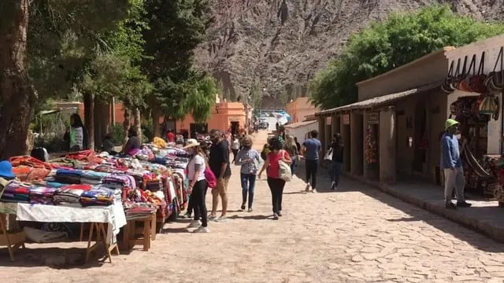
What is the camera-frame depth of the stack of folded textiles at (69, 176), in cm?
773.8
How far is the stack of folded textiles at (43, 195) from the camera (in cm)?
694.1
